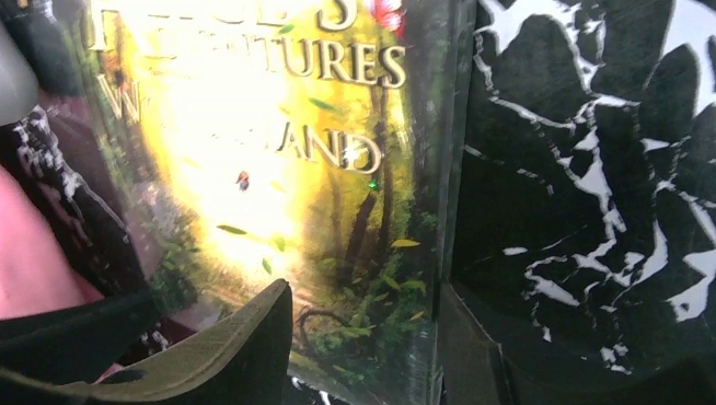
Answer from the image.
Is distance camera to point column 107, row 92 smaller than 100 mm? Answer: no
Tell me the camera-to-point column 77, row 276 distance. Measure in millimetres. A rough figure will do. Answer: 299 mm
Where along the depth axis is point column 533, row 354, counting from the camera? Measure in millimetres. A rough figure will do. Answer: 81 mm
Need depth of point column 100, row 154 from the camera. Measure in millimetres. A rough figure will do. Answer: 229 mm
